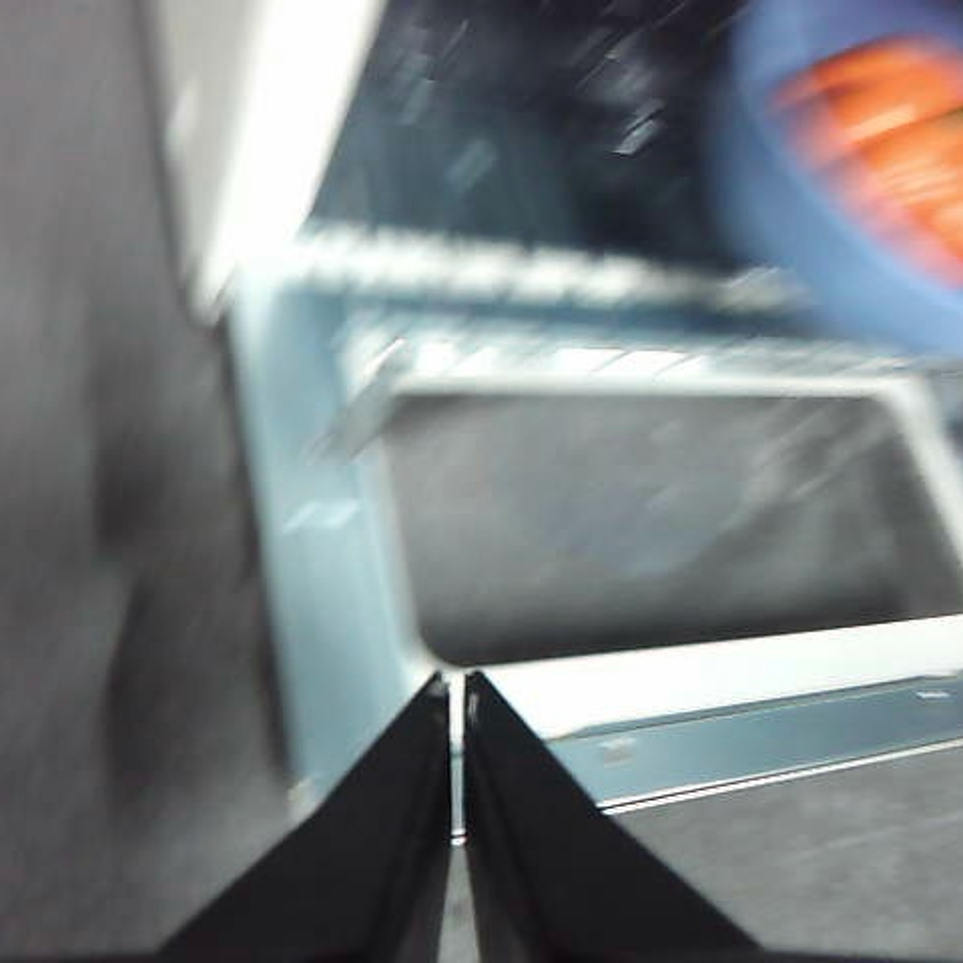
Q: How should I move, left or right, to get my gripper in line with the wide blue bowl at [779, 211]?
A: Right
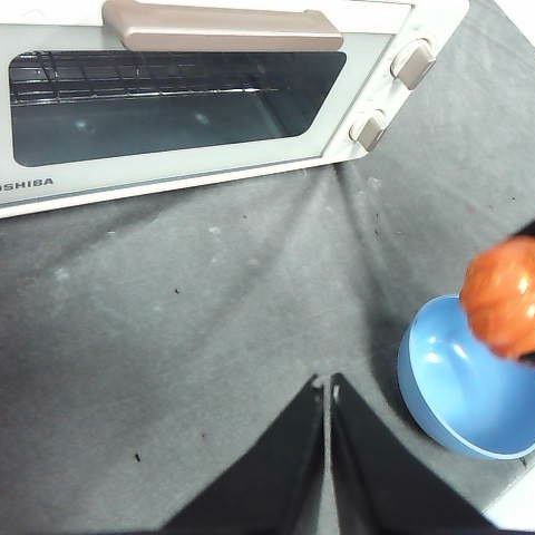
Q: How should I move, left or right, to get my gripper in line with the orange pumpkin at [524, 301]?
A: Right
